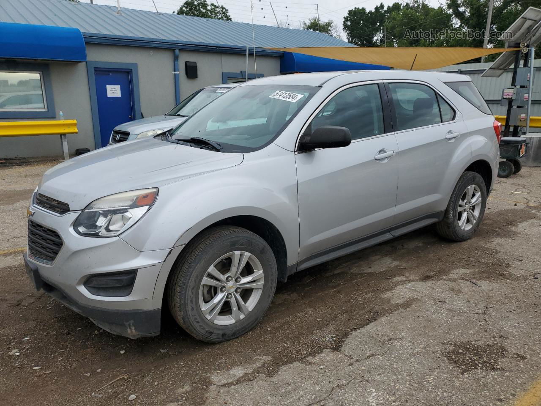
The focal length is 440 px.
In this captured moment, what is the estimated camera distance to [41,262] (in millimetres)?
2854

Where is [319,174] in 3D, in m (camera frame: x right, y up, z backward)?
(0.37, 0.22, -3.37)

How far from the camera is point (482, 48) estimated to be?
8.98 metres

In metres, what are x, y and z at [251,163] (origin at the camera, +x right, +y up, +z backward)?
(-0.13, 0.27, -3.10)

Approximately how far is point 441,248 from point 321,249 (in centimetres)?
200

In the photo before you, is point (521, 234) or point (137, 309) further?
point (521, 234)

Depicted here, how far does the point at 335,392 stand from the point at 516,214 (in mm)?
4982

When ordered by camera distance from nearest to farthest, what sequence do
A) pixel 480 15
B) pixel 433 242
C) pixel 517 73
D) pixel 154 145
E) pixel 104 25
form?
pixel 154 145, pixel 433 242, pixel 517 73, pixel 104 25, pixel 480 15

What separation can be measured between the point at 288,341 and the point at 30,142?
35.8 feet

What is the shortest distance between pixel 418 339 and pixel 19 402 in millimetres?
2522

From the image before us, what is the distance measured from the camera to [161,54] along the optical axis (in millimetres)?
13164

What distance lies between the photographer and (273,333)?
10.5 feet

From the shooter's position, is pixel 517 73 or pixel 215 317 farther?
pixel 517 73

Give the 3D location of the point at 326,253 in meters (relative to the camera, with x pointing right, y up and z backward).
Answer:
(0.46, -0.41, -3.63)

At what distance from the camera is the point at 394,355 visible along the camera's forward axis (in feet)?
9.46

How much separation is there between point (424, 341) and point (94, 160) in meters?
2.72

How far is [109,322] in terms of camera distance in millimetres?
2680

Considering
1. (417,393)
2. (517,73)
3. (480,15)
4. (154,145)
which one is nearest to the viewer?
(417,393)

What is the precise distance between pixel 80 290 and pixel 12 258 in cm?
251

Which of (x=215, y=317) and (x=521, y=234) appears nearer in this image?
(x=215, y=317)

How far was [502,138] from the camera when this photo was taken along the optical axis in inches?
354

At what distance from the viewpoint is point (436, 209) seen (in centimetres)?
448

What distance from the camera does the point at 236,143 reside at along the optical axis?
3.41 metres
